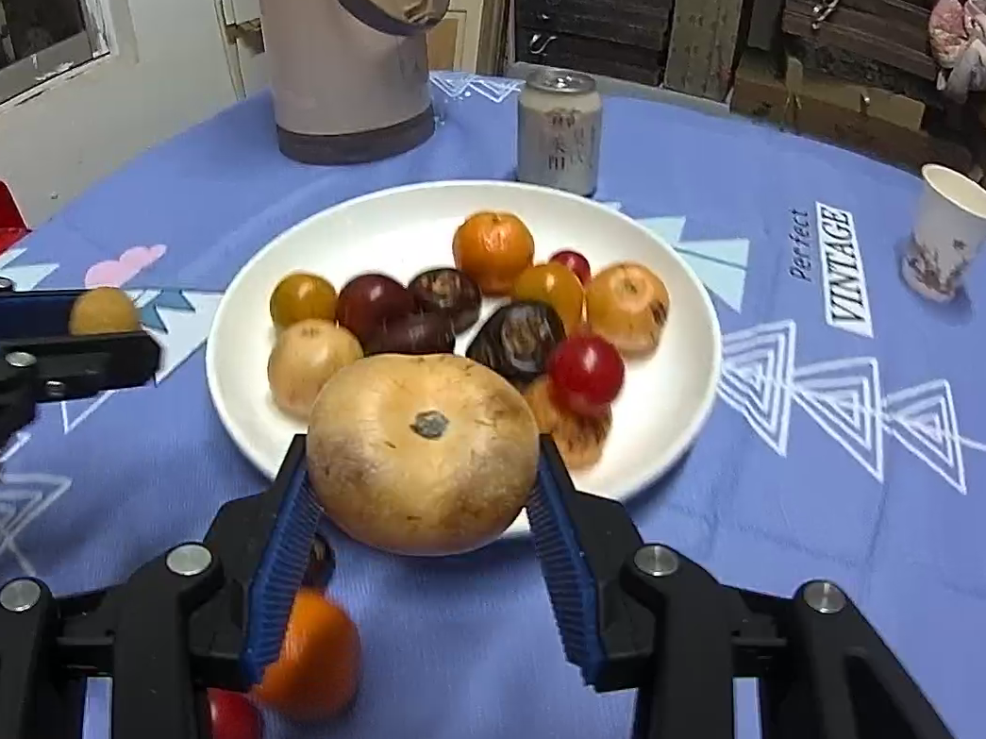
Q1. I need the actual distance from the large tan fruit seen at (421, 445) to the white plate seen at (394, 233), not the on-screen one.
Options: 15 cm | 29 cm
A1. 29 cm

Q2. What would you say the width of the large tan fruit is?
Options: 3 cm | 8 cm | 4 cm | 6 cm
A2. 4 cm

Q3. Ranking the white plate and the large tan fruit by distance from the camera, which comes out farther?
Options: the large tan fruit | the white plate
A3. the white plate

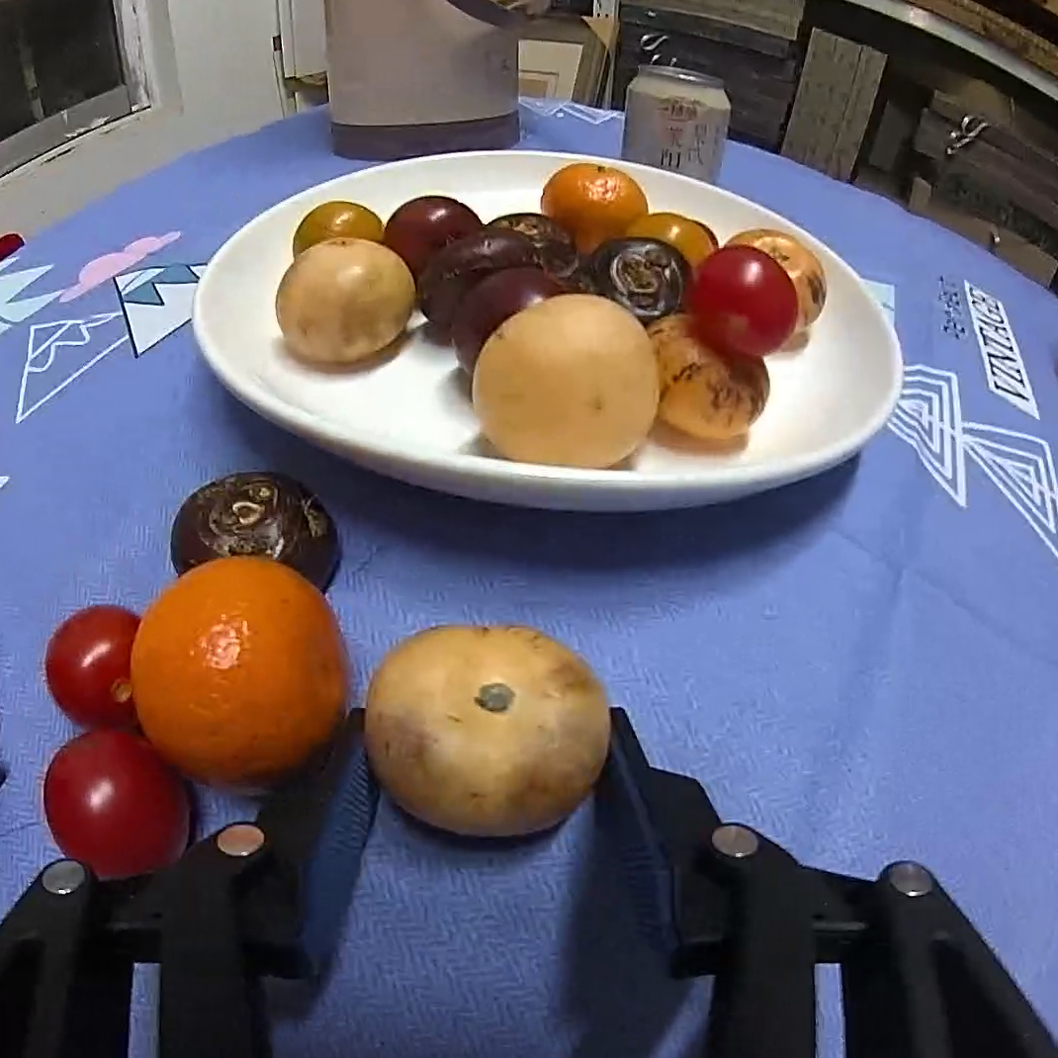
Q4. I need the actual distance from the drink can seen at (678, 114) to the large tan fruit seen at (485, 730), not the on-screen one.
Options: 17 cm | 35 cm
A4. 35 cm

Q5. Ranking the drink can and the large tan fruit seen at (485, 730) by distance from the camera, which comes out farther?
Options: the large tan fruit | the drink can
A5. the drink can

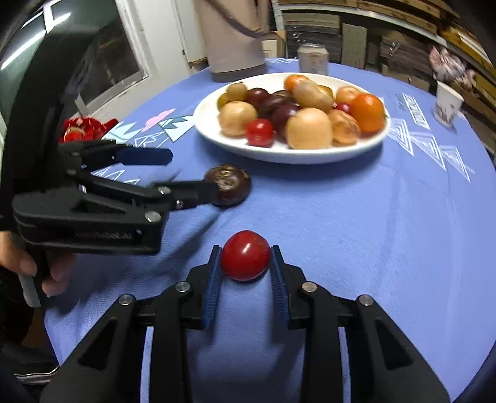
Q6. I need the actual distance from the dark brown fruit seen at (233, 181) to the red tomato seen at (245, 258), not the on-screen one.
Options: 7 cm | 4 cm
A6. 7 cm

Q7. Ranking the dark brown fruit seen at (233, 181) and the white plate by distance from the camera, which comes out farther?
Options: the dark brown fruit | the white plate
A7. the white plate

